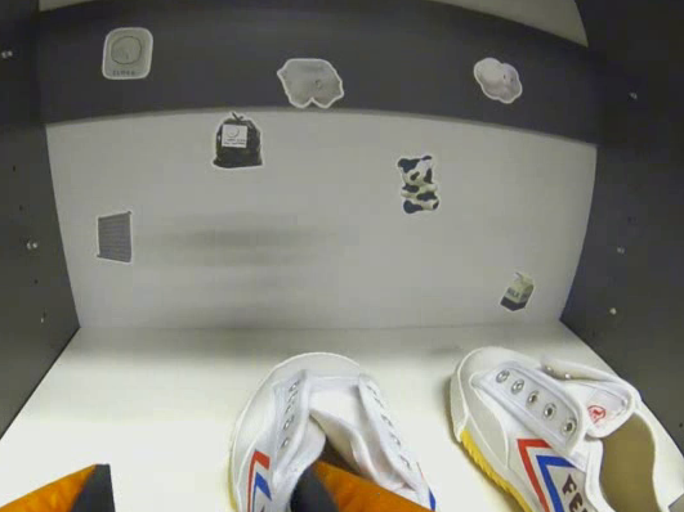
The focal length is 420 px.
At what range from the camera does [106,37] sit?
0.748 ft

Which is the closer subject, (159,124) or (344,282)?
(159,124)

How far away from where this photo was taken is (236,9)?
0.243 meters

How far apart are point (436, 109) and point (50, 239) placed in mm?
330

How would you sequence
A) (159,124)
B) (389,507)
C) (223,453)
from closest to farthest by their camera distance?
(389,507) < (223,453) < (159,124)

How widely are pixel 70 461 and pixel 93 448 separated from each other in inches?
0.72

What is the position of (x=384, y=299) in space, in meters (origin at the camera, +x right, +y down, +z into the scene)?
(0.040, 0.043, 0.371)

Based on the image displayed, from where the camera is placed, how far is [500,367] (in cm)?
24.3

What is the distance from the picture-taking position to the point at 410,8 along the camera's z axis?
10.53 inches

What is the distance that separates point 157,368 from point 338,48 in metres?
0.310

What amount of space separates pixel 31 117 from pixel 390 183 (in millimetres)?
282

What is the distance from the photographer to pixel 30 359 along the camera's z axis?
0.222 m

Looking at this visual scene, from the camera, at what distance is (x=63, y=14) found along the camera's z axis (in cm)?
21.0

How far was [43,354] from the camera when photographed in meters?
0.243

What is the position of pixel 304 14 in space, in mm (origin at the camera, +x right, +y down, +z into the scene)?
(-9, -199, 256)

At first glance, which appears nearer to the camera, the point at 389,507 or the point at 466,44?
the point at 389,507

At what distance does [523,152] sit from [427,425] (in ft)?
0.862

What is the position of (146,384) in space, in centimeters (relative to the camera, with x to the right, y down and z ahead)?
(-13.9, 10.8, 26.3)

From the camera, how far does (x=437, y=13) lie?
0.273 metres

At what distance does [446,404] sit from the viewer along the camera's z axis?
0.930 feet

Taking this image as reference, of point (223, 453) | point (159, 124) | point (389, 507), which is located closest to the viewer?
point (389, 507)

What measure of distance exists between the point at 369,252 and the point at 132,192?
0.200m

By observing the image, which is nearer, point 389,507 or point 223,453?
point 389,507
